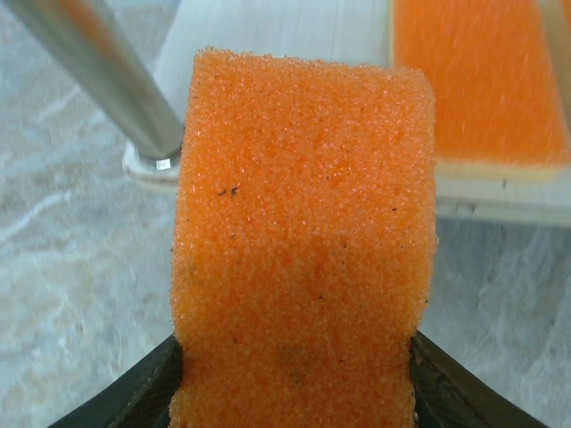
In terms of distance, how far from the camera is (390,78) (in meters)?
0.093

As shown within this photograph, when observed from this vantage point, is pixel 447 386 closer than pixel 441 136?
Yes

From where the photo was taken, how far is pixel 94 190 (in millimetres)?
246

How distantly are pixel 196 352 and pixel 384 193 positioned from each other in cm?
5.7

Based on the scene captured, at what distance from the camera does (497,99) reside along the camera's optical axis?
149mm

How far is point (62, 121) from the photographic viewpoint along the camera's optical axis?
27.5 centimetres

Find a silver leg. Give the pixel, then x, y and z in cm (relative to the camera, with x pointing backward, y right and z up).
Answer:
(99, 80), at (-12.3, -6.7, 4.8)

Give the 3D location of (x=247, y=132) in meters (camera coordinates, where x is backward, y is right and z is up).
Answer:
(-0.087, -0.010, 0.020)

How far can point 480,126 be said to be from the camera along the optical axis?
0.146m

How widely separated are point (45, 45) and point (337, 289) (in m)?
0.114

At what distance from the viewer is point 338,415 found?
0.076 metres

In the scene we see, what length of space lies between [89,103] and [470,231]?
298 mm

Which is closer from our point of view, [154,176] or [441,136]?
[441,136]

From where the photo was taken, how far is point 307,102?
89 millimetres

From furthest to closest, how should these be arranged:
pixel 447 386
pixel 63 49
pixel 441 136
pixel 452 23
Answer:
pixel 452 23
pixel 441 136
pixel 63 49
pixel 447 386

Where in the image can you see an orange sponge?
(303, 251)

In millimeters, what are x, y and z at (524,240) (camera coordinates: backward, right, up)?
(-209, 142, -16)

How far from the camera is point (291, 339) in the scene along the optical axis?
0.078 meters

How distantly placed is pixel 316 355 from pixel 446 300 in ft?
0.485
